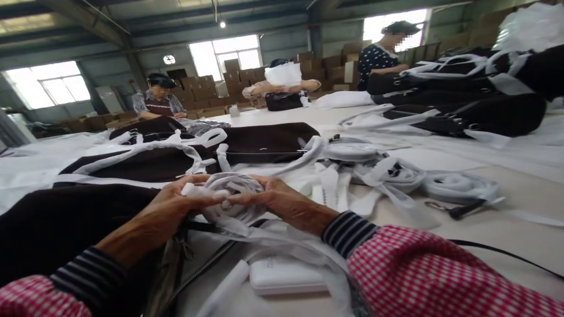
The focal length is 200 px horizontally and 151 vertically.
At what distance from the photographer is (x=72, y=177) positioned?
347 millimetres

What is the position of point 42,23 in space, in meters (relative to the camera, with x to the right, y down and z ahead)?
(-5.430, -4.132, 3.014)

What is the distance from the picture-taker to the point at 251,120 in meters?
1.330

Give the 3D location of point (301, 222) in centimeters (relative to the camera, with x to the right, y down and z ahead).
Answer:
(2.3, 11.4, 29.2)

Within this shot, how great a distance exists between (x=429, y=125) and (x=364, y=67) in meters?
1.376

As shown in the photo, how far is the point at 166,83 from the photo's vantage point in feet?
4.456

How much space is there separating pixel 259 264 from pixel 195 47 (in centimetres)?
649.1

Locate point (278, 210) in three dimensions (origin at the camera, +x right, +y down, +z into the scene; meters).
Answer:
(-0.007, 0.093, 0.284)

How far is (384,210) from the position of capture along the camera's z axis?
15.69 inches

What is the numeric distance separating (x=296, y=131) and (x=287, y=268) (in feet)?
1.544

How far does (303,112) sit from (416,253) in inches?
46.94

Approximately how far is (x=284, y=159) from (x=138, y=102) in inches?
59.16

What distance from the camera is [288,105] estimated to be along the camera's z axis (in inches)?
56.54

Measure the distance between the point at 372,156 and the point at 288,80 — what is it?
1.211 meters

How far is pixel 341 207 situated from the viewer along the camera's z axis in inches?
15.16

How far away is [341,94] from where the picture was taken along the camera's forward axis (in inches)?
54.29

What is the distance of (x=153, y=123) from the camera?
88.2 cm

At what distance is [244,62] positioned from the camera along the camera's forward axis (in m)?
4.846
